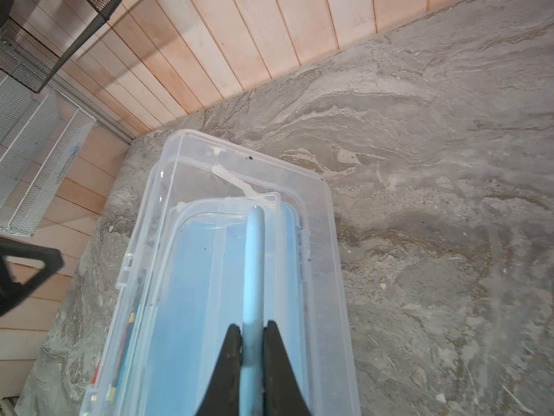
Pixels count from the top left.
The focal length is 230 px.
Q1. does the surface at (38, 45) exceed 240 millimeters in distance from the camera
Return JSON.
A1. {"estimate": true}

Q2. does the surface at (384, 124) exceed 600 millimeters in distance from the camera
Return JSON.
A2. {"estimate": false}

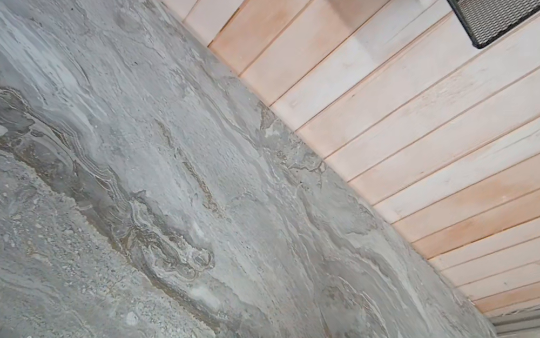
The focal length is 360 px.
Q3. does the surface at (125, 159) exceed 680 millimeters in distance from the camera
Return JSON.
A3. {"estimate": false}

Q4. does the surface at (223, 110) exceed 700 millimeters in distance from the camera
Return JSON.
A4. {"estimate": false}

